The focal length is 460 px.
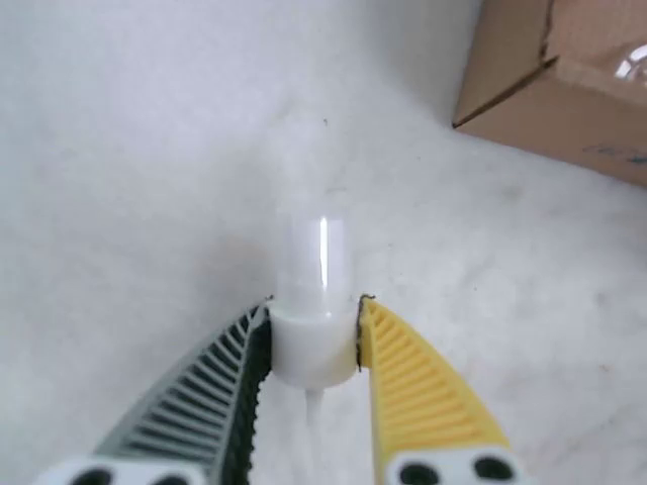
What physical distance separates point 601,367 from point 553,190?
0.065 metres

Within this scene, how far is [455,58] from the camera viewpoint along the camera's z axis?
0.162 m

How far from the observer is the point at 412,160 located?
15.8 centimetres

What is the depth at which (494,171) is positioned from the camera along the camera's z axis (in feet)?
0.529

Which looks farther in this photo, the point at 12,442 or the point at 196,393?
the point at 12,442

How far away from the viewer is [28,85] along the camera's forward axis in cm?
14.7

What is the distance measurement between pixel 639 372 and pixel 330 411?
0.366 feet

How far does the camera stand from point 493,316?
0.520 feet

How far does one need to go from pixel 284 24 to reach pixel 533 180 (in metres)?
0.102

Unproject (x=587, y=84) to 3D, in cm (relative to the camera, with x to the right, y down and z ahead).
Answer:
(5.6, -3.4, 9.7)

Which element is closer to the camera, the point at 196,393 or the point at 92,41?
the point at 196,393

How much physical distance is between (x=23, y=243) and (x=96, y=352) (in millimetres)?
41

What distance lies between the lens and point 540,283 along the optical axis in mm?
161

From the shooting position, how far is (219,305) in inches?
5.88

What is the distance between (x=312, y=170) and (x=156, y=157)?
5.2cm

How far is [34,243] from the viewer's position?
5.69 inches

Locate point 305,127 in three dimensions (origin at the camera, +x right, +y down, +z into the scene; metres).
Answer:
(-0.006, -0.039, 0.155)

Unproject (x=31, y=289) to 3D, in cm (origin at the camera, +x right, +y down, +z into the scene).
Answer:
(-9.2, 1.4, 14.4)

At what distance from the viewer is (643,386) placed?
0.163m

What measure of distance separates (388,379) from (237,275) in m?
0.070
